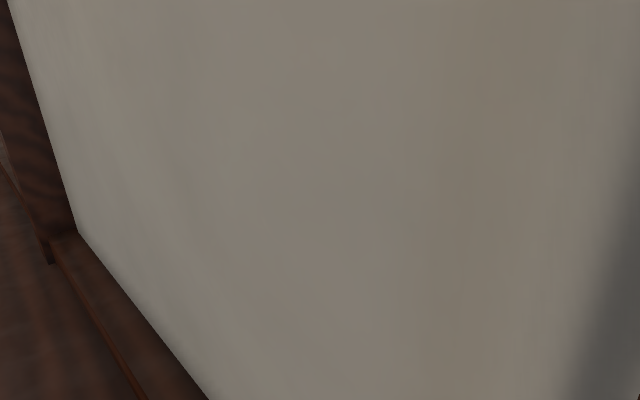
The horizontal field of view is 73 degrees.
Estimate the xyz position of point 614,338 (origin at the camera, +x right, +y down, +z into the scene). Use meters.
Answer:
(0.064, 0.030, 0.095)

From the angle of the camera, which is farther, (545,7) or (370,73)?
(370,73)

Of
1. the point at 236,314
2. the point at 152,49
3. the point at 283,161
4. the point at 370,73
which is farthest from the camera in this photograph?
the point at 236,314

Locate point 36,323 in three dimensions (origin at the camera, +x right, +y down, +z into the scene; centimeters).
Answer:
(-34.7, 15.1, 53.5)

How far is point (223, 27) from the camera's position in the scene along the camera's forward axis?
175 mm

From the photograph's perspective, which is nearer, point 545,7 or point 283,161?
point 545,7

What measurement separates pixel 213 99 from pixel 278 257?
78 millimetres

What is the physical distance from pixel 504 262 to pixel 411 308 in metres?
0.041

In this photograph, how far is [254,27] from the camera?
0.523 feet

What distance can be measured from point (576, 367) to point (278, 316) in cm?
14.2

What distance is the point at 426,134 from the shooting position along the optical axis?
116mm

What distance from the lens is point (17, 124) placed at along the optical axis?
22.61 inches

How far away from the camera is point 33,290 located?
0.597 metres

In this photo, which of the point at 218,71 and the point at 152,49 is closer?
the point at 218,71

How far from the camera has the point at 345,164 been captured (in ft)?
0.474

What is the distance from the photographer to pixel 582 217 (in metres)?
0.092

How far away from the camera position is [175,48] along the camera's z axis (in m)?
0.214

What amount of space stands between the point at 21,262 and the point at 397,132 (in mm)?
727

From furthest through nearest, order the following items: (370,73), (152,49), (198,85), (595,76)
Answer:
(152,49) → (198,85) → (370,73) → (595,76)

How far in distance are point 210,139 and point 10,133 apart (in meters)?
0.504

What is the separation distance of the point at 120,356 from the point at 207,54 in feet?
1.158

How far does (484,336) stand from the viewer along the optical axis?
0.400ft

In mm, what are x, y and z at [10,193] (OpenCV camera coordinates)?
(-642, -13, 906)
